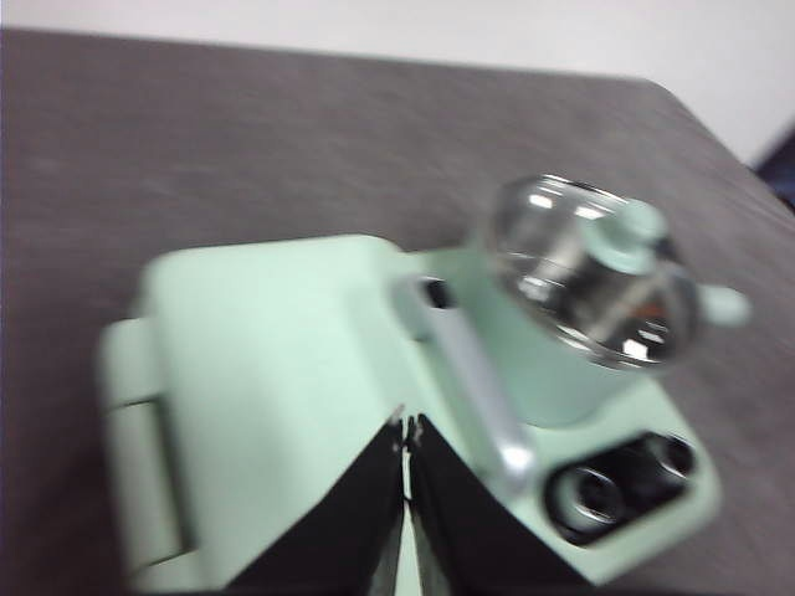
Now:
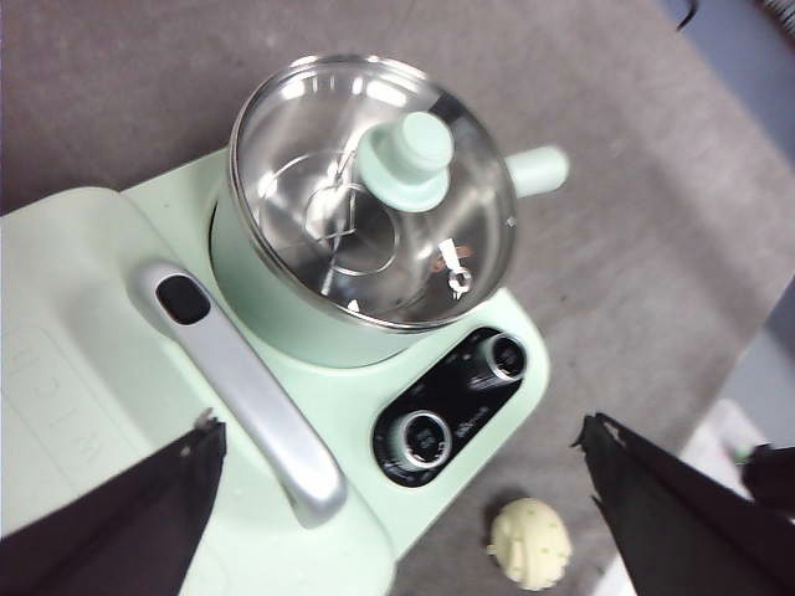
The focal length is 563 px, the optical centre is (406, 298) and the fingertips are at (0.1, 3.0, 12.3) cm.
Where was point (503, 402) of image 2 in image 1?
[672, 500]
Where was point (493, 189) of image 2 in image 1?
[674, 280]
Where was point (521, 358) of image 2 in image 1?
[690, 461]
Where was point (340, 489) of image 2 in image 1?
[531, 470]
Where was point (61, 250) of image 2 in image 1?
[347, 264]
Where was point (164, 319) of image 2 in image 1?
[418, 309]
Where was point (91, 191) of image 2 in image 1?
[372, 238]
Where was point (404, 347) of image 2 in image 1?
[586, 411]
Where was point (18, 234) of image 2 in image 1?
[318, 251]
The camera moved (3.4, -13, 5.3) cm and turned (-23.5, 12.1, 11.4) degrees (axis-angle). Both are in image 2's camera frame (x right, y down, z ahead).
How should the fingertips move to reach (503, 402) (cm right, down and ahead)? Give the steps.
Match in image 1: (672, 500)
Lens distortion: small
Corrected for the turn = (672, 500) rotated by (23.5, -12.1, -11.4) degrees = (539, 217)
Parallax in y = 217 - 402 = -185 px
Pixels from centre = 217 - 298 = -81 px
Depth = (focal length * move down - pixels from centre * move ahead) / parallax = (563 * (-13) - (-81) * 5.3) / (-185) = (-7319 - (-429.3)) / (-185) = -6889.7 / (-185) = 37.2 cm
Right of the camera = (x - centre x) * depth / focal length = (503 - 406) * 37.2 / 563 = 6.4 cm
Down from the camera = (y - centre y) * depth / focal length = (402 - 298) * 37.2 / 563 = 6.9 cm
From the fingertips = (right, down, depth) - fingertips = (6.4, 6.9, 37.2) - (0.1, 3.0, 12.3) = (6.3, 3.9, 24.9) cm
Would closing now pinch that exact spot? no
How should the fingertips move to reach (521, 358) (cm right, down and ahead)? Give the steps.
Match in image 1: (690, 461)
Lens distortion: small
Corrected for the turn = (690, 461) rotated by (23.5, -12.1, -11.4) degrees = (552, 180)
Parallax in y = 180 - 358 = -178 px
Pixels from centre = 180 - 298 = -118 px
Depth = (focal length * move down - pixels from centre * move ahead) / parallax = (563 * (-13) - (-118) * 5.3) / (-178) = (-7319 - (-625.4)) / (-178) = -6693.6 / (-178) = 37.6 cm
Right of the camera = (x - centre x) * depth / focal length = (521 - 406) * 37.6 / 563 = 7.7 cm
Down from the camera = (y - centre y) * depth / focal length = (358 - 298) * 37.6 / 563 = 4.0 cm
From the fingertips = (right, down, depth) - fingertips = (7.7, 4.0, 37.6) - (0.1, 3.0, 12.3) = (7.6, 1.0, 25.3) cm
Would closing now pinch that exact spot? no
